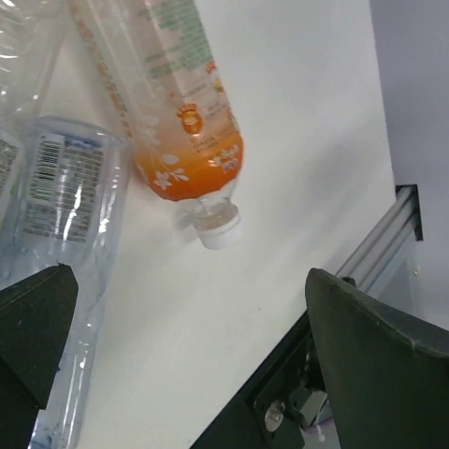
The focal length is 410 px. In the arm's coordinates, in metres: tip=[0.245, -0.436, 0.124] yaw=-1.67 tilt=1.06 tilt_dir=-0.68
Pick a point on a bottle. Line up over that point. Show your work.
Bottle: pixel (142, 35)
Spot straight below the gripper: (103, 256)
Error right in the picture ≈ 0.018 m
Error up in the picture ≈ 0.105 m
Picture right, in the arm's axes = (cos(yaw), sin(yaw)) = (cos(-1.67), sin(-1.67)) = (-0.099, -0.995)
Picture up, in the arm's axes = (-sin(yaw), cos(yaw)) = (0.995, -0.099)
Move = error right * picture right + error up * picture up = 0.018 * (-0.099, -0.995) + 0.105 * (0.995, -0.099) = (0.103, -0.028) m
New position = tip + move = (0.245, -0.436) + (0.103, -0.028) = (0.348, -0.464) m
Distance to move = sqrt(0.103^2 + (-0.028)^2) = 0.107 m
Lined up already (within 0.02 m)? 0.107 >= 0.02, so no
